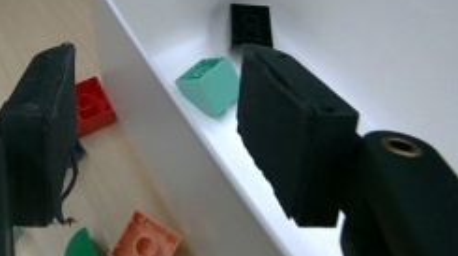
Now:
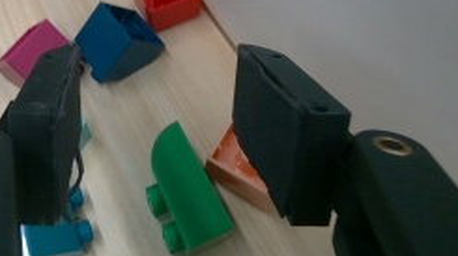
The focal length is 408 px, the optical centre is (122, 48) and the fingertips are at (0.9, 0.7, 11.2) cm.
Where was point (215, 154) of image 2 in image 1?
[115, 251]
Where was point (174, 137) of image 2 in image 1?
[81, 242]
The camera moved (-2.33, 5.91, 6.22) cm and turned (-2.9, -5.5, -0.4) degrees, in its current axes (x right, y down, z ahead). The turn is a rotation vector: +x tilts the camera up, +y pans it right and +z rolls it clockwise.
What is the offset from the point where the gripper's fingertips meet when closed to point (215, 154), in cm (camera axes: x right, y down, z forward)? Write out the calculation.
Same point in image 1: (115, 251)
Lens distortion: small
Without the rotation = (115, 251) rotated by (2.9, 5.5, 0.4) degrees = (153, 226)
Shift in y = 226 - 154 = 72 px
Pixels from centre = 226 - 48 = 178 px
Depth = (focal length × move down - pixels from centre × move ahead) / shift = (408 × 5.91 - 178 × 6.22) / 72 = (2411.28 - 1107.16) / 72 = 1304.12 / 72 = 18.1 cm
Right of the camera = (x - centre x) × depth / focal length = (215 - 122) × 18.1 / 408 = 4.1 cm
Down from the camera = (y - centre y) × depth / focal length = (154 - 48) × 18.1 / 408 = 4.7 cm
From the fingertips = (right, down, depth) - fingertips = (4.1, 4.7, 18.1) - (0.9, 0.7, 11.2) = (3.2, 4.0, 6.9) cm
Would closing now pinch that exact spot? no
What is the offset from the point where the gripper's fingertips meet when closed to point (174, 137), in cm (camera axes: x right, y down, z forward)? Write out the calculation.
Same point in image 1: (81, 242)
Lens distortion: small
Without the rotation = (81, 242) rotated by (2.9, 5.5, 0.4) degrees = (120, 216)
Shift in y = 216 - 137 = 79 px
Pixels from centre = 216 - 48 = 168 px
Depth = (focal length × move down - pixels from centre × move ahead) / shift = (408 × 5.91 - 168 × 6.22) / 79 = (2411.28 - 1044.96) / 79 = 1366.32 / 79 = 17.3 cm
Right of the camera = (x - centre x) × depth / focal length = (174 - 122) × 17.3 / 408 = 2.2 cm
Down from the camera = (y - centre y) × depth / focal length = (137 - 48) × 17.3 / 408 = 3.8 cm
From the fingertips = (right, down, depth) - fingertips = (2.2, 3.8, 17.3) - (0.9, 0.7, 11.2) = (1.3, 3.1, 6.1) cm
Would closing now pinch that exact spot? no
